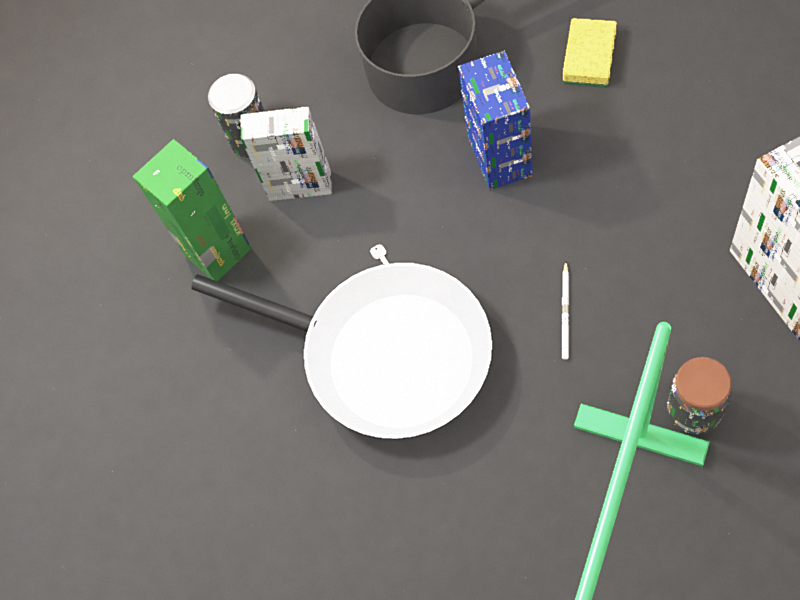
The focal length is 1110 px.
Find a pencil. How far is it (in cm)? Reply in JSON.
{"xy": [565, 312], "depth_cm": 143.7}
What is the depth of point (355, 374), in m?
1.442
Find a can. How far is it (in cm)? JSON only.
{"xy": [233, 105], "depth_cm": 150.4}
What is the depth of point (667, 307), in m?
1.430
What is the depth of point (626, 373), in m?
1.399
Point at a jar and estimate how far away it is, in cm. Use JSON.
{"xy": [699, 395], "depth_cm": 127.4}
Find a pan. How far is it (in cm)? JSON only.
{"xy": [387, 346], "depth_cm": 145.3}
